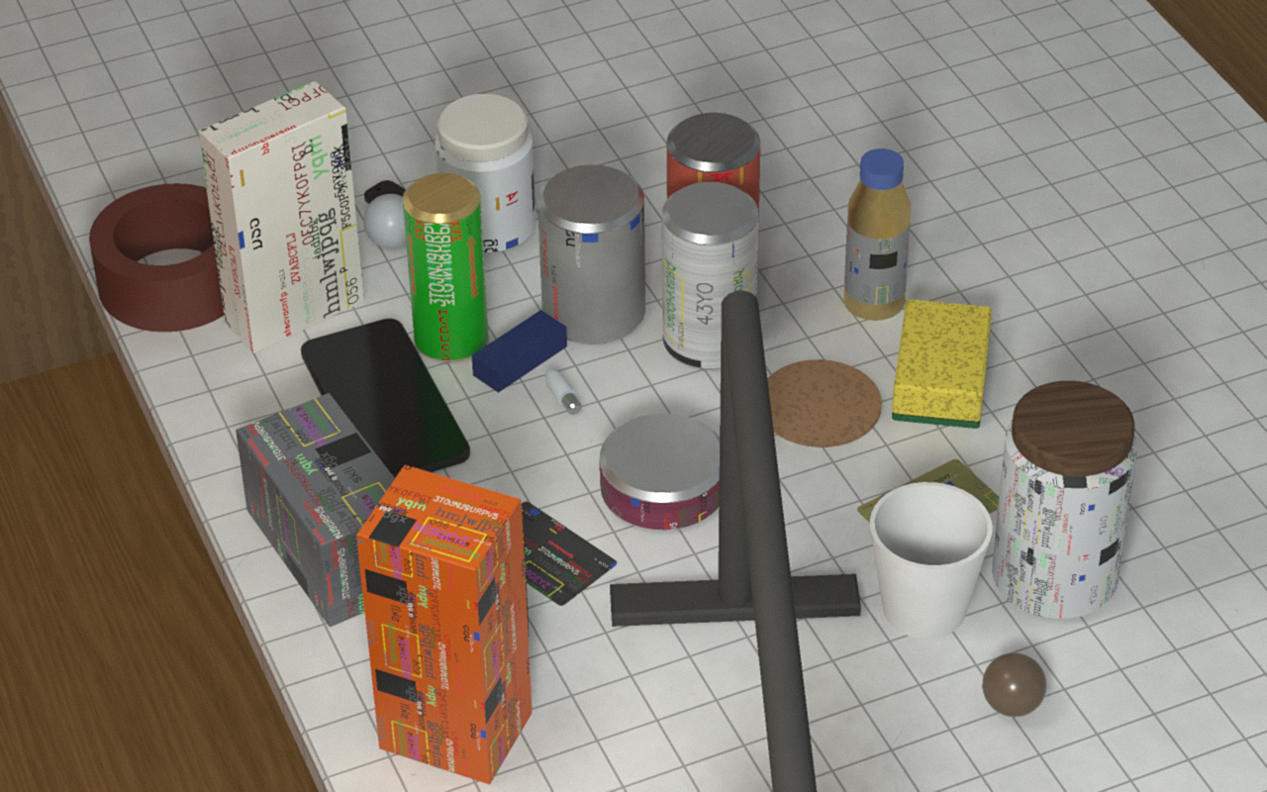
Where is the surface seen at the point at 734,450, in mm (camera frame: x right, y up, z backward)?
(62, -33, -1800)

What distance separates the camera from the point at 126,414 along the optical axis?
3058 mm

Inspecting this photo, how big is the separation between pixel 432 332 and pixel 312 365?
3.46 inches

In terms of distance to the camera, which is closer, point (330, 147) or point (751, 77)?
point (330, 147)

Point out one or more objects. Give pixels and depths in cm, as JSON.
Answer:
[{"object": "cup", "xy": [928, 555], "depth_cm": 191.1}, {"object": "ball", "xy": [385, 221], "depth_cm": 215.1}]

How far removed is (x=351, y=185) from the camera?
81.16 inches

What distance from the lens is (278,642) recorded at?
6.203 feet

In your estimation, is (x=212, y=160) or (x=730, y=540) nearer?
(x=730, y=540)

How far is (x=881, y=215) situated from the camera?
205.1 cm

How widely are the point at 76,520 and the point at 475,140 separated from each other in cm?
99.5

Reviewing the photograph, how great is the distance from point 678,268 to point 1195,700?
457 mm

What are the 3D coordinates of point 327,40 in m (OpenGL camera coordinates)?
(-0.246, 0.285, -2.372)

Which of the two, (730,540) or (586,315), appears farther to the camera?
(586,315)

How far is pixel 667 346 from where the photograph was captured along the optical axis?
6.827 feet

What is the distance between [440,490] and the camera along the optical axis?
172.1cm

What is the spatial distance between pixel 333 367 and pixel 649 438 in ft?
0.806

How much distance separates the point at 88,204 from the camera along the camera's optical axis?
2.221 metres

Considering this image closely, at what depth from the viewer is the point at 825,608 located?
1893 mm
